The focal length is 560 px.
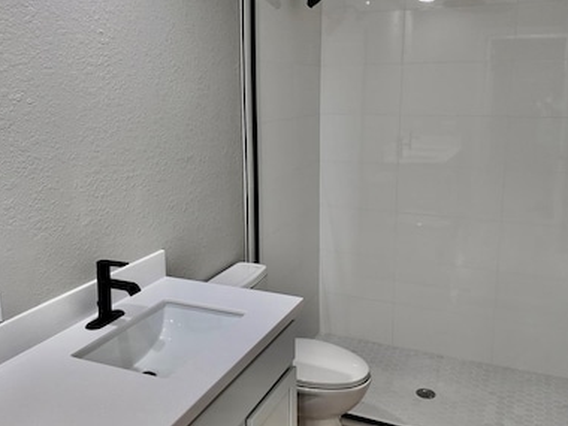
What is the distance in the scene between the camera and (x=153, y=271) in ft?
6.02

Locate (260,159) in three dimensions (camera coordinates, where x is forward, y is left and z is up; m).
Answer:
(2.54, 0.11, 0.25)

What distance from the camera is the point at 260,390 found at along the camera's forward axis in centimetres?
150

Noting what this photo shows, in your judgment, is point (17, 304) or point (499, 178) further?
point (499, 178)

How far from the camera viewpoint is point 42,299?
1.45 metres

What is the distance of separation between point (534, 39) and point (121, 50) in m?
2.06

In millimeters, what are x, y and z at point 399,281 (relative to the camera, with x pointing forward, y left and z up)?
(3285, -678, -400)

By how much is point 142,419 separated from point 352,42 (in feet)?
8.18

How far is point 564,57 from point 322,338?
6.73 ft

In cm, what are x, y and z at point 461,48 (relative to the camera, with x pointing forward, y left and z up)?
(287, -92, 85)

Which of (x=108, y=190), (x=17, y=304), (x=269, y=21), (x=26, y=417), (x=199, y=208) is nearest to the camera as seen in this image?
(x=26, y=417)

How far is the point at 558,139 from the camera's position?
2.77 m

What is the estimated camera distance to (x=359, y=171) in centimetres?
323

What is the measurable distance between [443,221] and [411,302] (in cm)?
52

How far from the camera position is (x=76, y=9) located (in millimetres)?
1462

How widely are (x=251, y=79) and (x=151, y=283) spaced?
3.35 feet

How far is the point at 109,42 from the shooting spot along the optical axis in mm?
1586

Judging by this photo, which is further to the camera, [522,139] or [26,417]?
[522,139]

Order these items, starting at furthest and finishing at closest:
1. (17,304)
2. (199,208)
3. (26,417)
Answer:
(199,208) → (17,304) → (26,417)

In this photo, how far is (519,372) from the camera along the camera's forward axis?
3.07 metres

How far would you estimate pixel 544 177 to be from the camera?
2832 millimetres

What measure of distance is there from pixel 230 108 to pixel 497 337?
1981 millimetres

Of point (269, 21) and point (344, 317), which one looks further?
point (344, 317)
